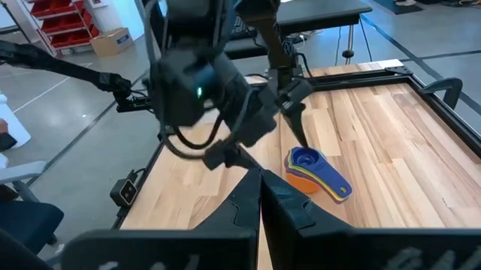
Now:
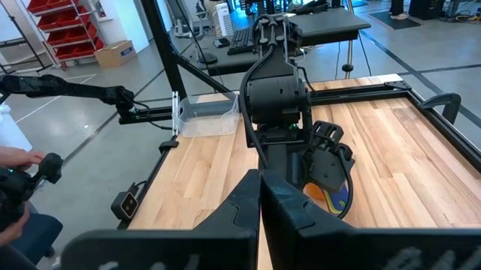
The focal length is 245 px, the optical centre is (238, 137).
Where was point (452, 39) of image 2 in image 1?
[455, 24]
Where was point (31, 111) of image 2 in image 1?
[28, 101]
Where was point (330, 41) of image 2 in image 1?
[330, 26]
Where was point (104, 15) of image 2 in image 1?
[98, 1]
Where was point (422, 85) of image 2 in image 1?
[423, 72]
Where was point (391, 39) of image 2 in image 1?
[394, 25]
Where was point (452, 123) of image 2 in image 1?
[453, 108]
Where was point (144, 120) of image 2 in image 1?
[142, 108]
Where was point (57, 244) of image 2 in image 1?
[59, 231]
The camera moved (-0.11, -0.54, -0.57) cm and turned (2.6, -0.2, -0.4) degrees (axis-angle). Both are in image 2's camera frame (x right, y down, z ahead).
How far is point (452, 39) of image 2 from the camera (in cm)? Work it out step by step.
Same point in image 1: (455, 24)
Lens distortion: small
Corrected for the turn = (455, 24) rotated by (-2.6, 0.2, 0.4) degrees = (453, 38)
Parallax in x = 453 − 452 = 1 px, too small to triangulate
Depth by eye ≈ 356.3 cm
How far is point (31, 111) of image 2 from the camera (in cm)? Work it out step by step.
Same point in image 1: (28, 101)
Lens distortion: small
Corrected for the turn = (28, 101) rotated by (-2.6, 0.2, 0.4) degrees = (31, 111)
Parallax in x = 31 − 31 = 0 px, too small to triangulate
Depth by eye ≈ 380.3 cm
